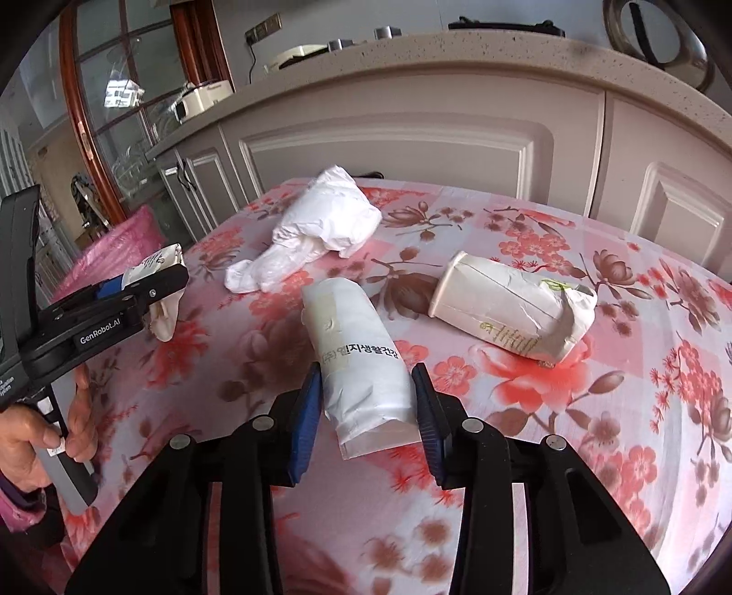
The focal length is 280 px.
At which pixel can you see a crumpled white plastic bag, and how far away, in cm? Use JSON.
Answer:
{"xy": [316, 229], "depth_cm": 22.1}

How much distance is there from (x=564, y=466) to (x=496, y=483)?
2.3cm

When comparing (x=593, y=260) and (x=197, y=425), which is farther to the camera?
(x=593, y=260)

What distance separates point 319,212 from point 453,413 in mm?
187

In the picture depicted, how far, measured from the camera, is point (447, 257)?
0.755 feet

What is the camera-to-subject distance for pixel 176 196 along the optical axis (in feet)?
3.228

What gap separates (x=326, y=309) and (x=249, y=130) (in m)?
0.559

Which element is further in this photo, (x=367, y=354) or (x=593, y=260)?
(x=593, y=260)

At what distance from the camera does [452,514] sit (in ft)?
0.330

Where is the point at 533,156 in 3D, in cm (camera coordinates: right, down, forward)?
(19.5, -17.3, 26.1)

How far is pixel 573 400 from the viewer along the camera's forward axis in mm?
124

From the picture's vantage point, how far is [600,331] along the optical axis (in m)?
0.148

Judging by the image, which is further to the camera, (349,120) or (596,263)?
(349,120)

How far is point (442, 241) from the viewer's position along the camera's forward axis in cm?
24.7

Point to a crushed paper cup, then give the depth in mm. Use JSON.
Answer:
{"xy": [513, 311], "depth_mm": 138}

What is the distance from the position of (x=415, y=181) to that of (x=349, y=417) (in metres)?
0.372

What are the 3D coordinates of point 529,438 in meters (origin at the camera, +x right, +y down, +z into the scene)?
(0.084, 0.071, 0.118)

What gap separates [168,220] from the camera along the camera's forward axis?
48.31 inches

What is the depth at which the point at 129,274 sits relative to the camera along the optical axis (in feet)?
0.572
